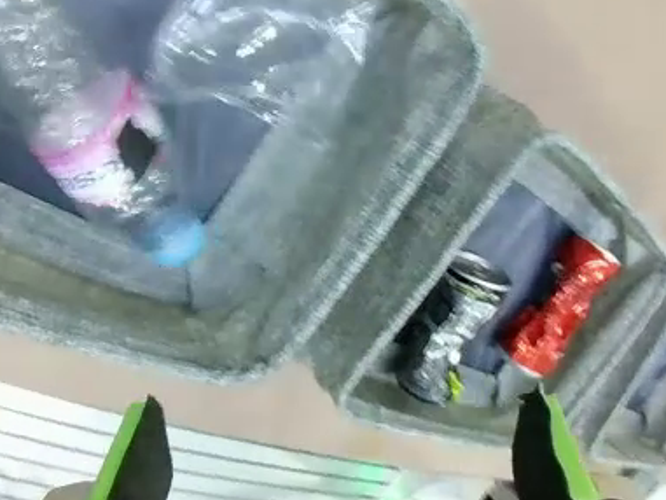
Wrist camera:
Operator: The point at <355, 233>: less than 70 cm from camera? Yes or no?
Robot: yes
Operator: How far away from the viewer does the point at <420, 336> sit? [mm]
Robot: roughly 457 mm
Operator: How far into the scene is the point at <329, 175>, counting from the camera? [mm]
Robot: roughly 357 mm
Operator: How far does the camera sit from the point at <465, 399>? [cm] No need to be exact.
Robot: roughly 56 cm
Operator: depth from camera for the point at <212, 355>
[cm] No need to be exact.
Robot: roughly 33 cm
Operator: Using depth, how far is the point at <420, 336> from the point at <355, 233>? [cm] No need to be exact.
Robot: roughly 16 cm
